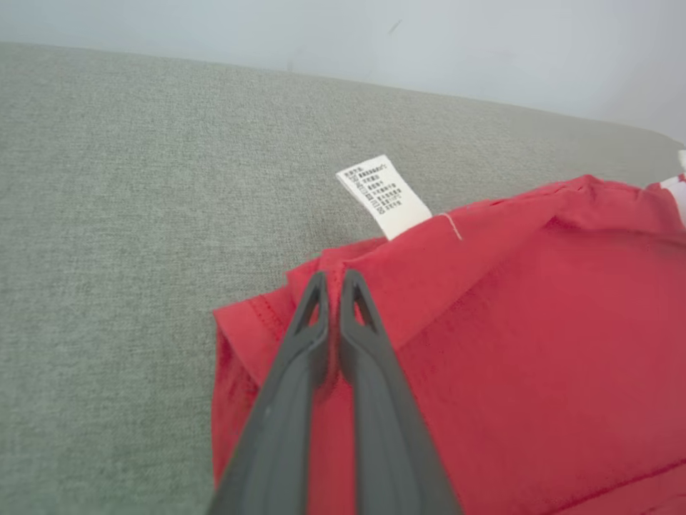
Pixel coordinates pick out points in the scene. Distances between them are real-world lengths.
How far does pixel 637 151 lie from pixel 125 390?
1.730ft

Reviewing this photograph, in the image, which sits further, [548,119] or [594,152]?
[548,119]

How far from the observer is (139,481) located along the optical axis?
0.10 meters

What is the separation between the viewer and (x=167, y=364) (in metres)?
0.12

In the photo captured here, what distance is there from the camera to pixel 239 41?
0.40 meters

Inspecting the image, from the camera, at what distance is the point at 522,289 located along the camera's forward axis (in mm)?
191

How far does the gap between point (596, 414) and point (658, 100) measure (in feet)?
2.45

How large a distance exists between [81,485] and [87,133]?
0.17 meters

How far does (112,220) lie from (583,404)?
0.751 feet

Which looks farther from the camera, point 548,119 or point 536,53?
point 536,53

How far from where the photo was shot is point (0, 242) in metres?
0.13

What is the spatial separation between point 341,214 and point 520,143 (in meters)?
0.21

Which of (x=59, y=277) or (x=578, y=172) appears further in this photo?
(x=578, y=172)

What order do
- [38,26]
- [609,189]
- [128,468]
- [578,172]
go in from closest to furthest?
[128,468]
[609,189]
[578,172]
[38,26]

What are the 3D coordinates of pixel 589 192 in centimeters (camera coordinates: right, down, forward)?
(15.8, -4.2, 22.4)

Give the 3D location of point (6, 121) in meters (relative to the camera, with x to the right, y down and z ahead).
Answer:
(-0.173, -0.071, 0.167)

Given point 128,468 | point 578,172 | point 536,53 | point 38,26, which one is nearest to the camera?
point 128,468

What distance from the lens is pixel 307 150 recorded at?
0.21m

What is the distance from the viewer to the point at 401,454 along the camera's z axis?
5.6 centimetres

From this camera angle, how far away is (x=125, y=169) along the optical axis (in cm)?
16.6

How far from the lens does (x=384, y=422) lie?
0.200ft

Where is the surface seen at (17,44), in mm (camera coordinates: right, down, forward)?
(-220, -145, 219)

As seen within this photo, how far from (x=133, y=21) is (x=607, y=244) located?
0.49m
